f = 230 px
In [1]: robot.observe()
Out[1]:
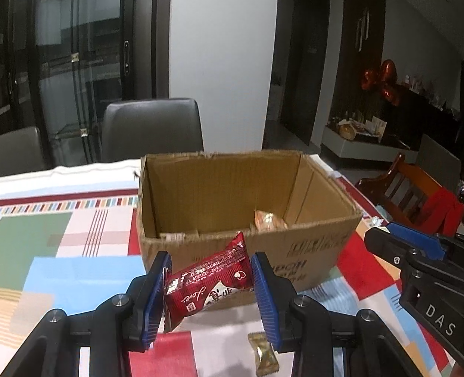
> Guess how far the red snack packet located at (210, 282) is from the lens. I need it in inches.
3.9 inches.
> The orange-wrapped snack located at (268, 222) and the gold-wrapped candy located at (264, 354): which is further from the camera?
The orange-wrapped snack.
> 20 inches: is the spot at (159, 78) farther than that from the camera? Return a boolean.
True
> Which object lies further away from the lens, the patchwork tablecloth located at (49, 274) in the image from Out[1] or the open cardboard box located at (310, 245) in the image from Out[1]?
The patchwork tablecloth.
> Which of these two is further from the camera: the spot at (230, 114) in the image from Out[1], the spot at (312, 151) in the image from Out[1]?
The spot at (312, 151) in the image from Out[1].
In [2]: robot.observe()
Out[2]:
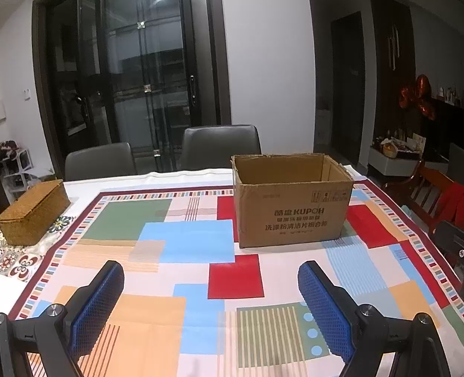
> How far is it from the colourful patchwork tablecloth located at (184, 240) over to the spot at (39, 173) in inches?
75.4 inches.
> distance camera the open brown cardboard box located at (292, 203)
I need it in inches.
16.3 inches.
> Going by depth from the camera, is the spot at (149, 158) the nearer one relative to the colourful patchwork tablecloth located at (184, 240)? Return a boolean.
False
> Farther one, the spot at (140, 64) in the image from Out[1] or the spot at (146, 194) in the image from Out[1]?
The spot at (140, 64) in the image from Out[1].
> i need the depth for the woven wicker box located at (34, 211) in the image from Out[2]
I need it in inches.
18.3 inches.
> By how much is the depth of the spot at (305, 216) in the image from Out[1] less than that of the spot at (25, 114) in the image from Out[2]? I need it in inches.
38.4 inches.
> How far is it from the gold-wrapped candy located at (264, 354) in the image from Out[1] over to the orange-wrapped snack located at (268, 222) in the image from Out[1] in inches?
7.4 inches.
